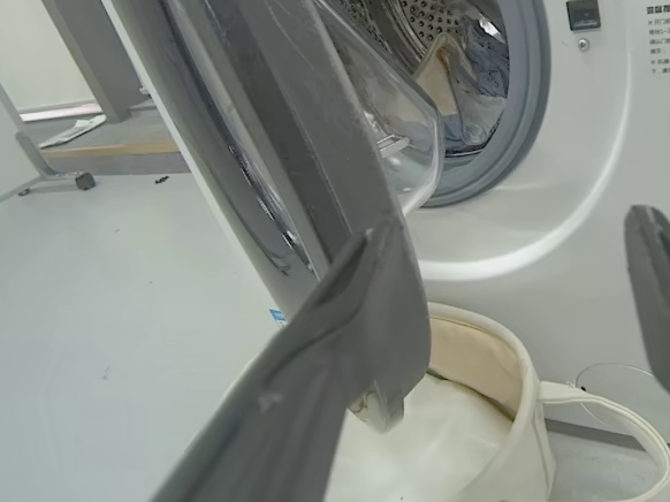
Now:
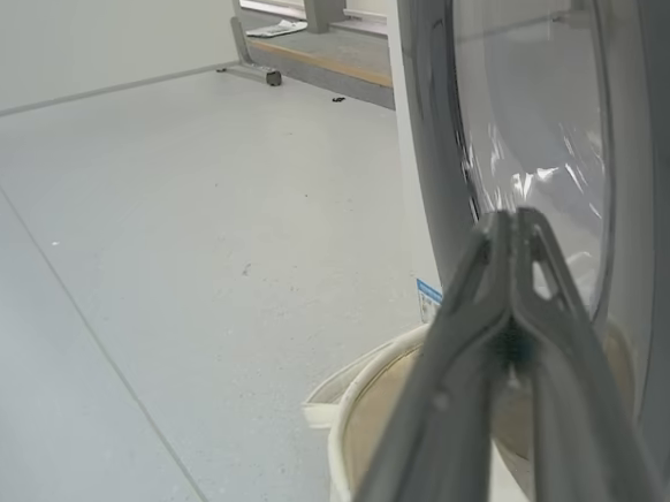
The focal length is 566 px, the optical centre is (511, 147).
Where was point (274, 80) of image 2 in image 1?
[86, 183]
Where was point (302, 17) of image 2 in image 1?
[97, 111]
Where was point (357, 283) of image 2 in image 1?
[225, 347]
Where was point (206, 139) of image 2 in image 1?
[25, 270]
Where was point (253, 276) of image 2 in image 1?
[113, 382]
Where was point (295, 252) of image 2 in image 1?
[153, 343]
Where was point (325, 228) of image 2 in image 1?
[179, 309]
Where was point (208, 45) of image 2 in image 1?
out of view
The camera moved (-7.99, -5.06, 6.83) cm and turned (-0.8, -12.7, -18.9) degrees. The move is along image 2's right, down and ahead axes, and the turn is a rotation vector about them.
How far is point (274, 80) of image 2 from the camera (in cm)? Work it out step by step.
Same point in image 1: (86, 183)
Lens distortion: too large to triangulate
Estimated depth ~ 205.0 cm
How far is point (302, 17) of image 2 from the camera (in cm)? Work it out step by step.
Same point in image 1: (97, 111)
Lens distortion: too large to triangulate
Estimated depth ~ 246.0 cm
